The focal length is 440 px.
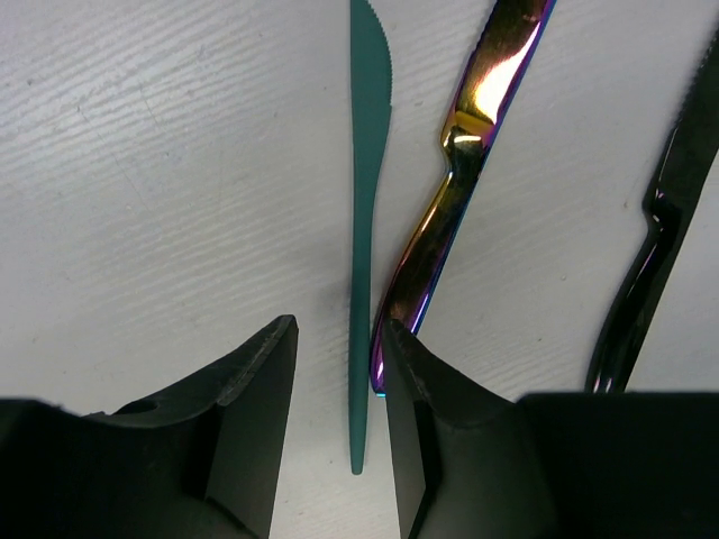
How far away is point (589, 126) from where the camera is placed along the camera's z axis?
0.513 feet

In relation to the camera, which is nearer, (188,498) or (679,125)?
(188,498)

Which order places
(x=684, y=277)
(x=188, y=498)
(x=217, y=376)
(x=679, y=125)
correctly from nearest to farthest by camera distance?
(x=188, y=498)
(x=217, y=376)
(x=679, y=125)
(x=684, y=277)

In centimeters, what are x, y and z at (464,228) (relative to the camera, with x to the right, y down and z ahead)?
(4.1, -1.8, 16.6)

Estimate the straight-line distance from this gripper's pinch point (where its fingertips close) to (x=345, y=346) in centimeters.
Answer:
3.1

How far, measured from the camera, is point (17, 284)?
16.0cm

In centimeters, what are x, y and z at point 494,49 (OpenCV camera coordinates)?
(4.6, -7.5, 14.5)

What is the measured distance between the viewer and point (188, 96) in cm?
14.4

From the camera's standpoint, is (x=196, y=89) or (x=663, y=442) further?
(x=196, y=89)

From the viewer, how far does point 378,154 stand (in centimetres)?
15.4

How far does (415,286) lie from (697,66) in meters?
0.125

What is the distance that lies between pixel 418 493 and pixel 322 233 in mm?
107

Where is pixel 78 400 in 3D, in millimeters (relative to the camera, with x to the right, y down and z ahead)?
(-114, 51, 178)

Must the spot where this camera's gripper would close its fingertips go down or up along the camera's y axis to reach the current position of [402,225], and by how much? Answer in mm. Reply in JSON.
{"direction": "up", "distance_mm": 36}

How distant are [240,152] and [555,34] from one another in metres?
0.113

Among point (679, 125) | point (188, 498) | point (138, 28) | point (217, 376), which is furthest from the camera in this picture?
point (679, 125)

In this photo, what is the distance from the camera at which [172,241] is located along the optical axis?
0.159 metres

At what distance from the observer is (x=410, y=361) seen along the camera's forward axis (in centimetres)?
10.1

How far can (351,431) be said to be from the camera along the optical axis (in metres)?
0.192

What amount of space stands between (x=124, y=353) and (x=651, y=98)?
0.219 m

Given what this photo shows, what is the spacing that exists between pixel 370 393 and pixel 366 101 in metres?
0.116

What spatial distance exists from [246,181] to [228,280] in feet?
0.124

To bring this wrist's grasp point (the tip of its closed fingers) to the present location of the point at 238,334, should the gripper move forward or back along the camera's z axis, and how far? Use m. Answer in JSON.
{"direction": "forward", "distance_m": 0.024}

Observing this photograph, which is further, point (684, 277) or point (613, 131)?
point (684, 277)

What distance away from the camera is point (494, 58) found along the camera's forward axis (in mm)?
146

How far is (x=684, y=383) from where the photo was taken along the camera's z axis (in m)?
0.197

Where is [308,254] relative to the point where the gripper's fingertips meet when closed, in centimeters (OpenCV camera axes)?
(-1.2, -2.5, 1.5)
